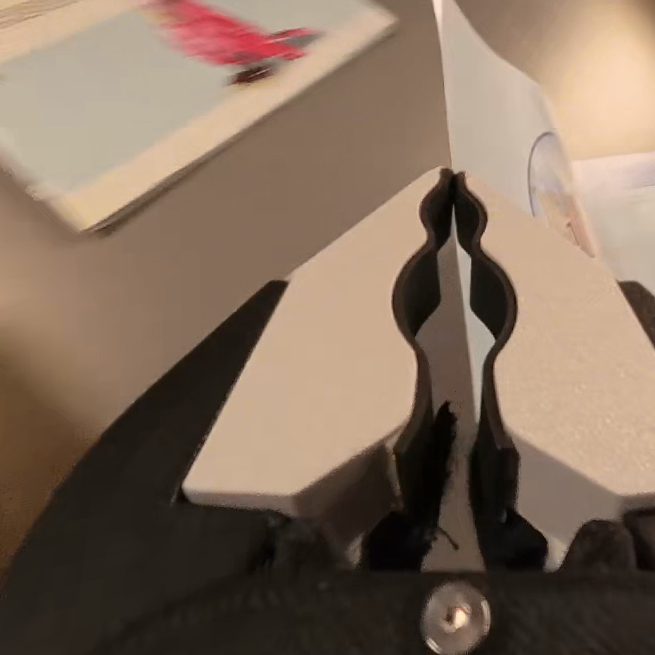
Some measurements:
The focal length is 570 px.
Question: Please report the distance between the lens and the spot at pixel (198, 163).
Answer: The camera is separated from the spot at pixel (198, 163) by 10.8 in.

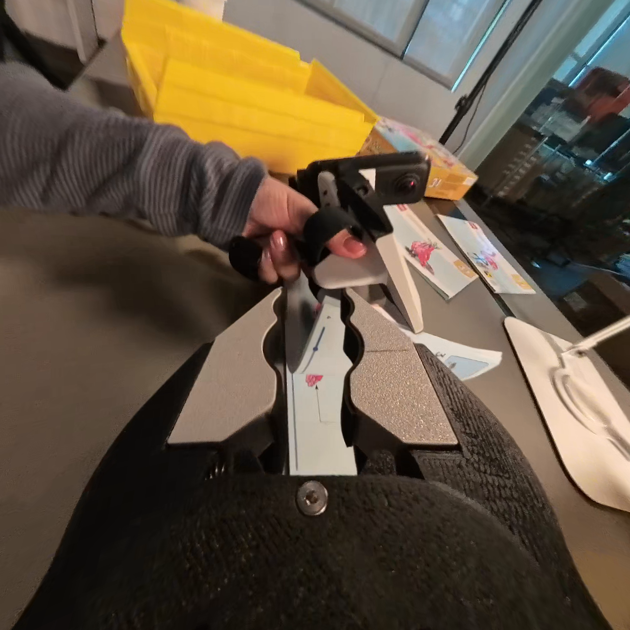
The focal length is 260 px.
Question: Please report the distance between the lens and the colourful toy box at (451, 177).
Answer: The camera is separated from the colourful toy box at (451, 177) by 21.7 in.

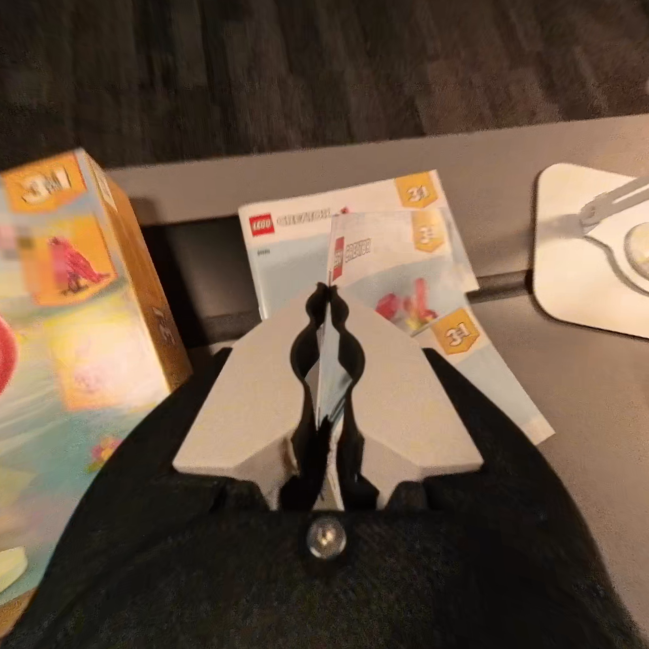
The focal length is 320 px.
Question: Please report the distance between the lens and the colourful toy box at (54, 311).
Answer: The camera is separated from the colourful toy box at (54, 311) by 8.2 in.

